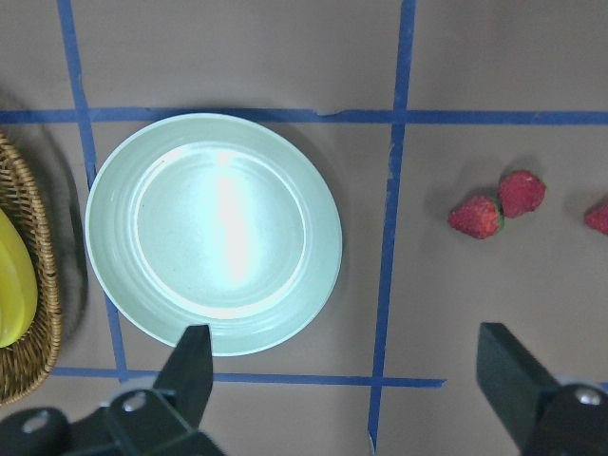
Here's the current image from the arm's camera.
[request] Going 47 cm along the direction the fingers point: short of the plate near (212,225) still? Answer yes or no.
[reply] No
[request] Is the pointing axis of your fingers within 4 cm of the plate near (212,225)? Answer yes or no.
[reply] No
